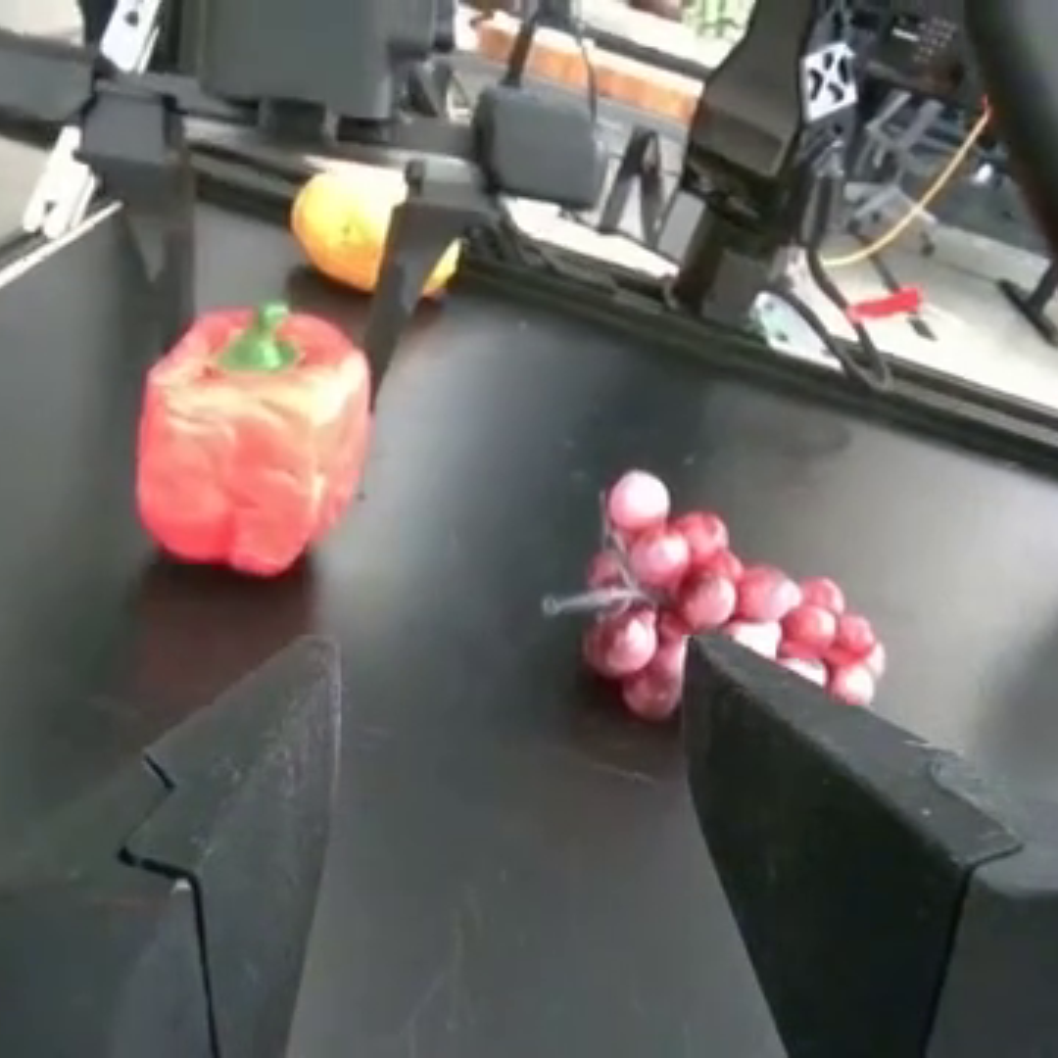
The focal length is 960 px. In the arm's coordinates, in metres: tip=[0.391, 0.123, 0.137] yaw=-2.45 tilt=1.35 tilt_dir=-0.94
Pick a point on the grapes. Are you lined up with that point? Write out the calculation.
Grapes: pixel (712, 601)
Where the gripper would land if lowered vertically: below the image
Error right in the image ≈ 0.098 m
Error up in the image ≈ 0.153 m
Image right, in the arm's axes = (cos(yaw), sin(yaw)) = (cos(-2.45), sin(-2.45)) = (-0.770, -0.638)
Image up, in the arm's axes = (-sin(yaw), cos(yaw)) = (0.638, -0.770)
Move = error right × image right + error up × image up = 0.098 × (-0.770, -0.638) + 0.153 × (0.638, -0.770) = (0.022, -0.180) m
New position = tip + move = (0.391, 0.123) + (0.022, -0.180) = (0.413, -0.057) m
Distance to move = √(0.022² + (-0.180)²) = 0.181 m
Lined up (within 0.02 m)? 0.181 ≥ 0.02, so no
